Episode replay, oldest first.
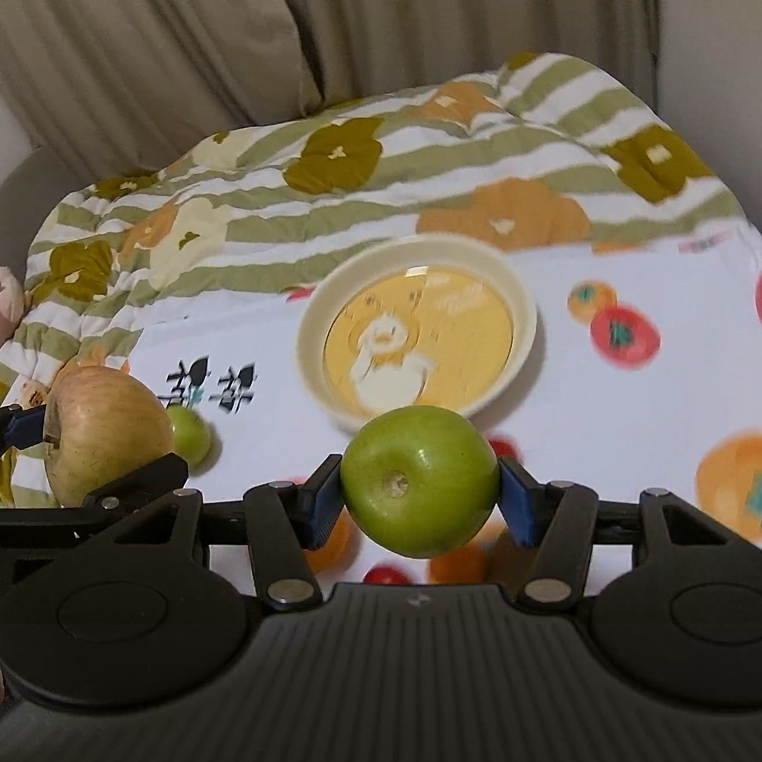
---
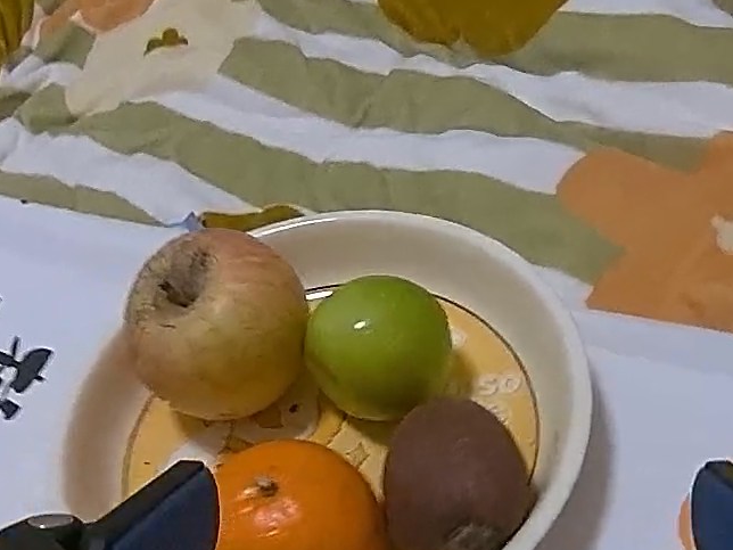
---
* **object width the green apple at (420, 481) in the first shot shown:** 0.044 m
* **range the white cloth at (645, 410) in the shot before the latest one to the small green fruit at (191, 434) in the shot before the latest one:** 0.363 m
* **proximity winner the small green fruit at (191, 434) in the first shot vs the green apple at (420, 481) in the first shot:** the green apple
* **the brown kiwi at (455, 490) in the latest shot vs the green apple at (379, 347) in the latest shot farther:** the green apple
